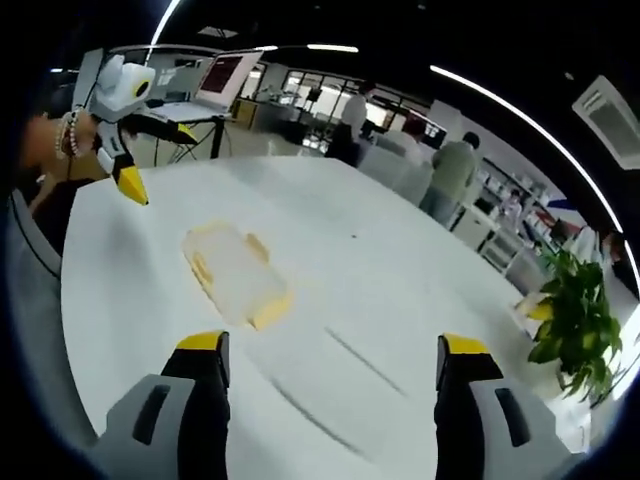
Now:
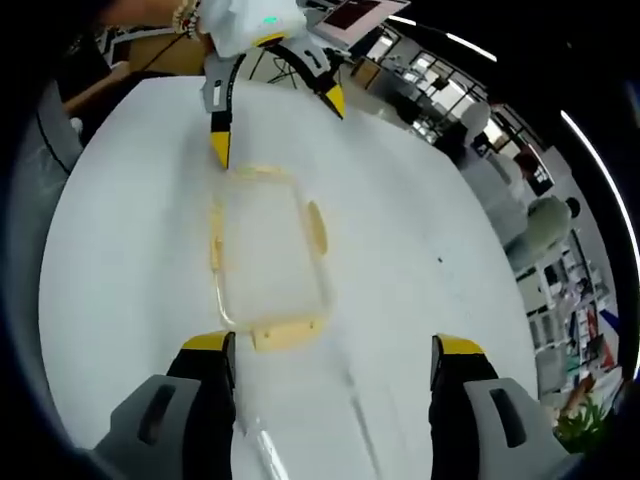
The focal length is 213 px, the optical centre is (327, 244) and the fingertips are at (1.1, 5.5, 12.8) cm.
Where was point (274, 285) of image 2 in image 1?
[248, 288]
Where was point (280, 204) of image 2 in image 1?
[229, 242]
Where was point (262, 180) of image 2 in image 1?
[210, 232]
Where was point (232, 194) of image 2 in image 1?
[195, 245]
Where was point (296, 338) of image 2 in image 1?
[277, 313]
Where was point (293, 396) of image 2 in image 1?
[295, 350]
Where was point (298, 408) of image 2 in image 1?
[303, 357]
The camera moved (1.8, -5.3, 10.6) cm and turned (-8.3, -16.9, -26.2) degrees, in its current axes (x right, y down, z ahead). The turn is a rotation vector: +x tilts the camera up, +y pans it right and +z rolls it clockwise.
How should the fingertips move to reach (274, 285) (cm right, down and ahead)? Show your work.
In image 1: (248, 288)
Lens distortion: small
Corrected for the turn = (248, 288) rotated by (8.3, 16.9, 26.2) degrees = (309, 233)
Disparity in y = 233 - 285 = -52 px
Pixels from centre = 233 - 244 = -11 px
Depth = (focal length * move down - pixels from centre * move ahead) / disparity = (213 * (-5.3) - (-11) * 10.6) / (-52) = (-1128.9 - (-116.6)) / (-52) = -1012.3 / (-52) = 19.5 cm
Right of the camera: about -5.0 cm
Down from the camera: about 3.9 cm
Offset = (right, down, depth) - fingertips = (-5.0, 3.9, 19.5) - (1.1, 5.5, 12.8) = (-6.1, -1.6, 6.7) cm
Between the fingers? no
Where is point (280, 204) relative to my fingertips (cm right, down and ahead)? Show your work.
In image 1: (229, 242)
Lens distortion: too large to triangulate
Depth: about 23.7 cm
Right of the camera: about -5.4 cm
Down from the camera: about -4.5 cm
Offset = (right, down, depth) - fingertips = (-5.4, -4.5, 23.7) - (1.1, 5.5, 12.8) = (-6.5, -10.0, 10.9) cm
Between the fingers? no
